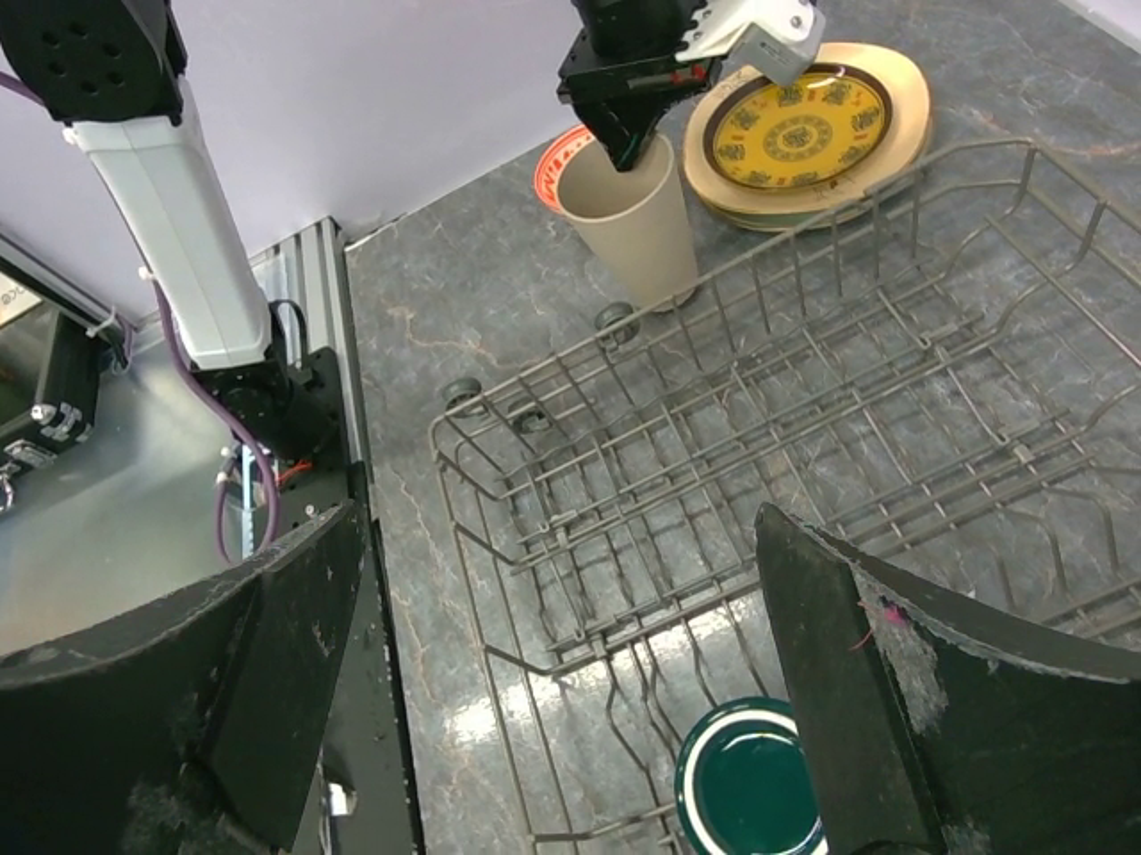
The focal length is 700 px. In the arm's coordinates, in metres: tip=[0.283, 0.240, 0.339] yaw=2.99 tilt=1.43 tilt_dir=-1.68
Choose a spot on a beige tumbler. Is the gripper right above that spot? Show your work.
Beige tumbler: pixel (628, 214)
Going straight down, the gripper lands at: (716, 709)
Offset right in the picture ≈ -0.016 m
Offset up in the picture ≈ 0.312 m
Picture right, in the arm's axes = (cos(yaw), sin(yaw)) = (cos(2.99), sin(2.99)) = (-0.989, 0.151)
Picture up, in the arm's axes = (-sin(yaw), cos(yaw)) = (-0.151, -0.989)
Move = offset right × picture right + offset up × picture up = -0.016 × (-0.989, 0.151) + 0.312 × (-0.151, -0.989) = (-0.031, -0.311) m
Target = tip + move = (0.283, 0.240) + (-0.031, -0.311) = (0.252, -0.071) m
Distance to move = √((-0.031)² + (-0.311)²) = 0.313 m
Lined up (within 0.02 m)? 0.313 ≥ 0.02, so no
